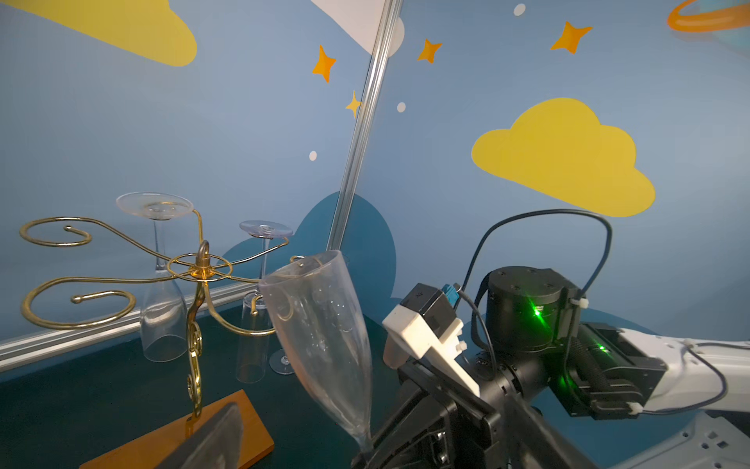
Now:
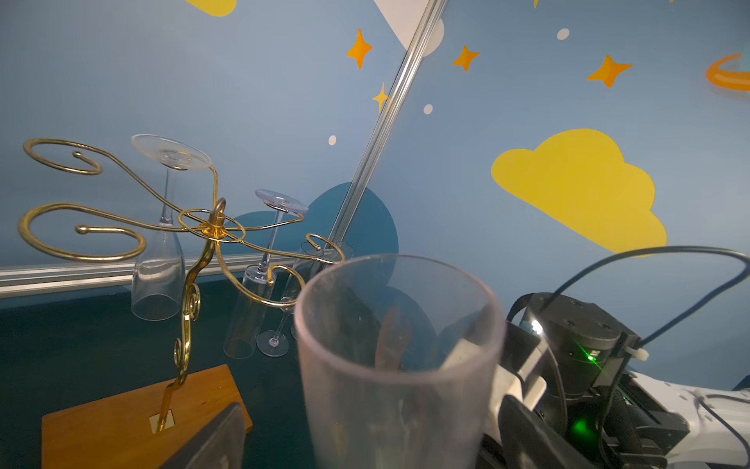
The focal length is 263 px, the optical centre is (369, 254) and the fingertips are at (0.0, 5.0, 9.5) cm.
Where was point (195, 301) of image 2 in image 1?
[197, 338]
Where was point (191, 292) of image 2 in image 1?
[193, 330]
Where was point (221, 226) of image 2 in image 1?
[208, 266]
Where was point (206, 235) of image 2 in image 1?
[195, 277]
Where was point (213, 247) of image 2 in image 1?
[203, 287]
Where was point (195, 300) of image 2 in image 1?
[198, 337]
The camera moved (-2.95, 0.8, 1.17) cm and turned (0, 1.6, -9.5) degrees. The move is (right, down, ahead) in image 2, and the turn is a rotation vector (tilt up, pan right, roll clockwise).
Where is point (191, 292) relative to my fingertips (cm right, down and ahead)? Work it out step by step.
In image 1: (193, 330)
Lens distortion: small
Corrected for the turn = (193, 330) rotated by (0, -1.6, 9.5) degrees = (172, 300)
Shift in x = 172 − 191 = -19 px
Pixels from centre = 172 − 369 = -197 px
Depth = (focal length × move right − pixels from centre × move ahead) ÷ shift = (263 × (-2.95) − (-197) × 1.17) ÷ (-19) = (-775.85 − (-230.49)) ÷ (-19) = -545.36 ÷ (-19) = 28.7 cm
Right of the camera ≈ -19.5 cm
Down from the camera ≈ 3.7 cm
Offset = (right, down, depth) − fingertips = (-19.5, 3.7, 28.7) − (0.0, 5.0, 9.5) = (-19.5, -1.3, 19.2) cm
Between the fingers? no
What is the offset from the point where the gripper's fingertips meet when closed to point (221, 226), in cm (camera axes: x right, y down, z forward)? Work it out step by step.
In image 1: (208, 266)
Lens distortion: small
Corrected for the turn = (208, 266) rotated by (0, -1.6, 9.5) degrees = (198, 238)
Shift in x = 198 − 221 = -23 px
Pixels from centre = 198 − 369 = -171 px
Depth = (focal length × move right − pixels from centre × move ahead) ÷ shift = (263 × (-2.95) − (-171) × 1.17) ÷ (-23) = (-775.85 − (-200.07)) ÷ (-23) = -575.78 ÷ (-23) = 25.0 cm
Right of the camera = (x − centre x) × depth ÷ focal length = (221 − 369) × 25.0 ÷ 263 = -14.1 cm
Down from the camera = (y − centre y) × depth ÷ focal length = (226 − 254) × 25.0 ÷ 263 = -2.7 cm
Offset = (right, down, depth) − fingertips = (-14.1, -2.7, 25.0) − (0.0, 5.0, 9.5) = (-14.1, -7.7, 15.5) cm
Between the fingers? no
